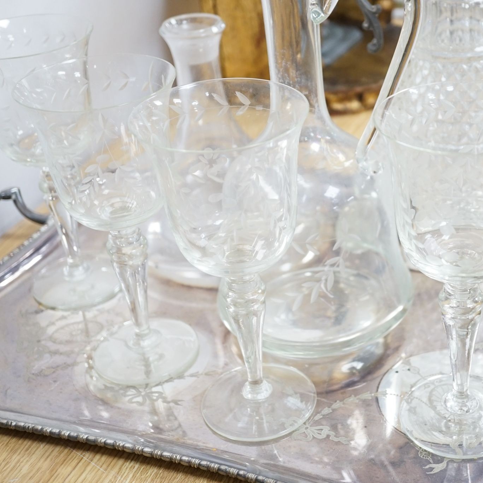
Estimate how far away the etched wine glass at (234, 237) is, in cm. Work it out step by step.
Opposite edges: (218, 78), (227, 438)
Actual size: about 23.0 cm
Size in pixels = sqrt((227 - 218)^2 + (438 - 78)^2) = 360 px
Focal length: about 740 px
Distance from the camera = focal length * actual size / size in pixels = 740 * 23.0 / 360 = 47.3 cm
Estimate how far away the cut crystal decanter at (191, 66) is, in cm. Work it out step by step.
Opposite edges: (187, 13), (182, 285)
Actual size: about 24.6 cm
Size in pixels = sqrt((187 - 182)^2 + (285 - 13)^2) = 272 px
Distance from the camera = focal length * actual size / size in pixels = 740 * 24.6 / 272 = 66.9 cm
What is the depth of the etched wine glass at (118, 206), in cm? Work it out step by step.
Opposite edges: (95, 56), (124, 387)
Actual size: about 23.8 cm
Size in pixels = sqrt((124 - 95)^2 + (387 - 56)^2) = 332 px
Distance from the camera = focal length * actual size / size in pixels = 740 * 23.8 / 332 = 53.0 cm
